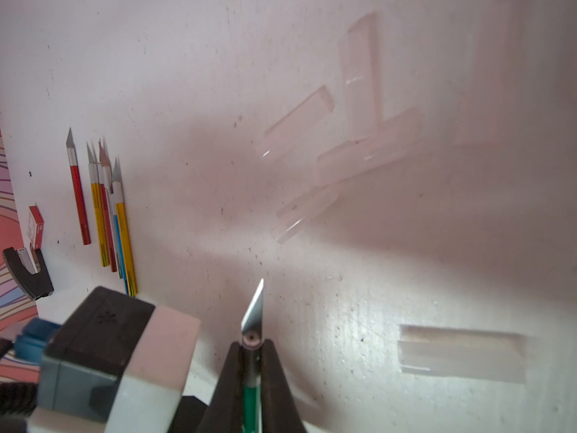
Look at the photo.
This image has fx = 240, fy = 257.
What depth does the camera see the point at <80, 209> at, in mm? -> 281 mm.
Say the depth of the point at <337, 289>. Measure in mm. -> 142 mm.
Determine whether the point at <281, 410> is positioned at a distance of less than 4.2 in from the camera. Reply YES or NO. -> YES.
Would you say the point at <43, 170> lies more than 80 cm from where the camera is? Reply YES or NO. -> NO.
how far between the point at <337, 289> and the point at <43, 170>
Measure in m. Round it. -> 0.47 m.
